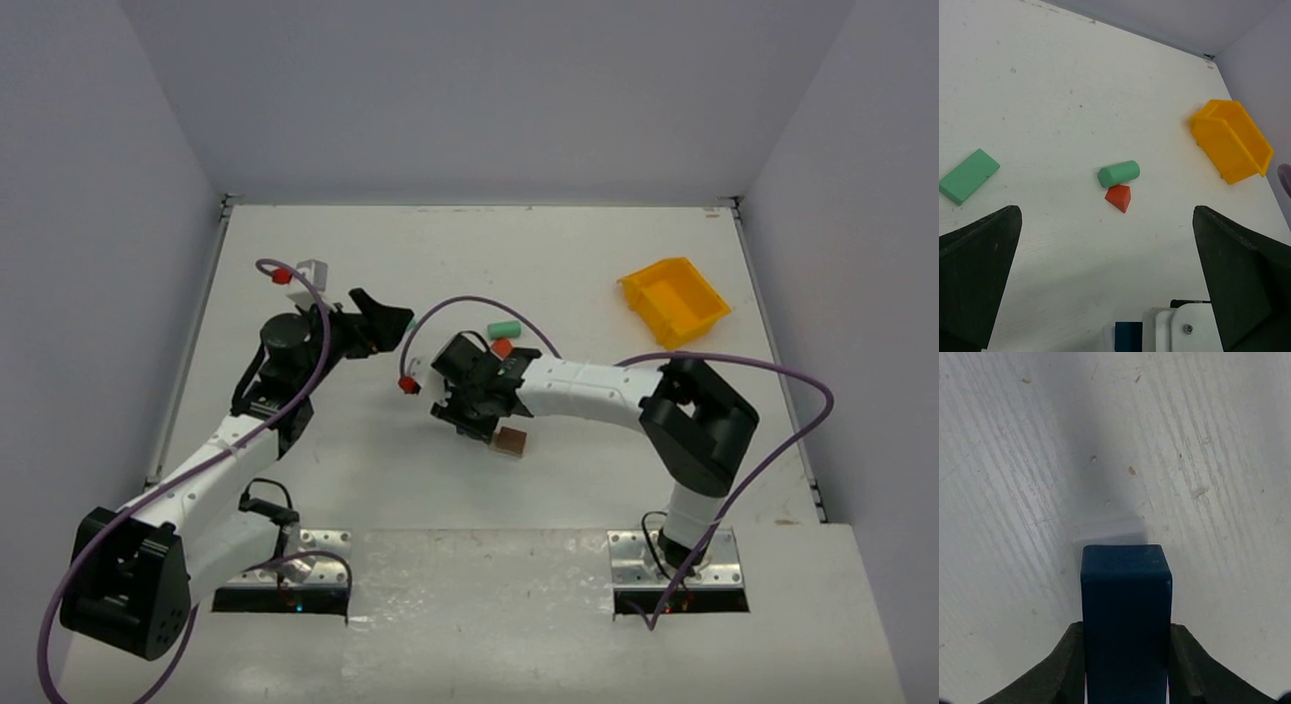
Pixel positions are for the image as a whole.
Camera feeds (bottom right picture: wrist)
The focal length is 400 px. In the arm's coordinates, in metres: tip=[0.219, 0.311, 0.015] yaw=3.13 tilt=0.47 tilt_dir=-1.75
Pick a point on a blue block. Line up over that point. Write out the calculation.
Blue block: pixel (1125, 619)
Where the gripper would land: (1132, 622)
Offset right in the picture: about -0.003 m
Offset up in the picture: about 0.009 m
Picture right, in the arm's axes = (cos(yaw), sin(yaw)) = (cos(3.13), sin(3.13)) = (-1.000, 0.012)
Picture up, in the arm's axes = (-sin(yaw), cos(yaw)) = (-0.012, -1.000)
Move = offset right * picture right + offset up * picture up = -0.003 * (-1.000, 0.012) + 0.009 * (-0.012, -1.000) = (0.003, -0.009) m
Goal = tip + move = (0.219, 0.311) + (0.003, -0.009) = (0.222, 0.302) m
Length of the move = sqrt(0.003^2 + (-0.009)^2) = 0.009 m
Already lined up (within 0.02 m)? 0.009 < 0.02, so yes
